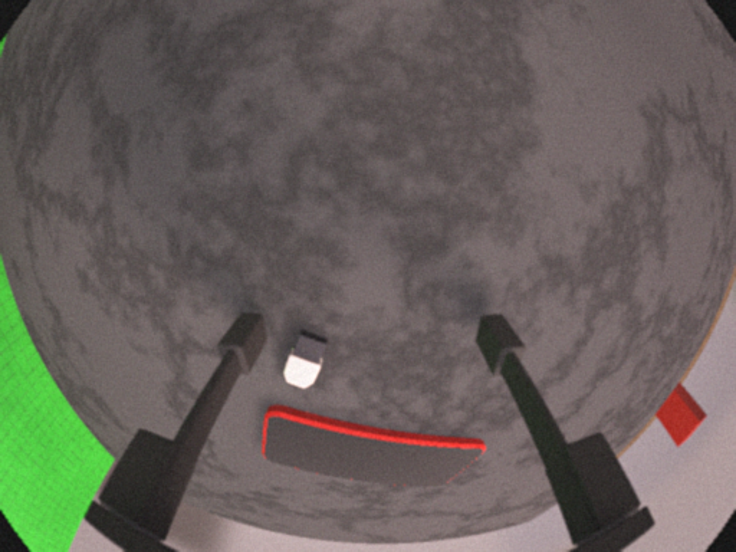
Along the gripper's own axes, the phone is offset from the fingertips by 4 mm left, 90 mm down and 0 mm back.
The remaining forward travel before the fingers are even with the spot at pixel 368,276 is 6 mm.
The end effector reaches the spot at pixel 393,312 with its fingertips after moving 9 mm right, 4 mm up and 7 mm forward.
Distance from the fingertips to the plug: 33 mm.
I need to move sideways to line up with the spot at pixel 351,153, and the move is 7 mm left.
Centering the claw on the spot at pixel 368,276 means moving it 1 mm left and 20 mm up.
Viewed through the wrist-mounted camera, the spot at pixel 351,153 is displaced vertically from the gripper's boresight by 65 mm up.
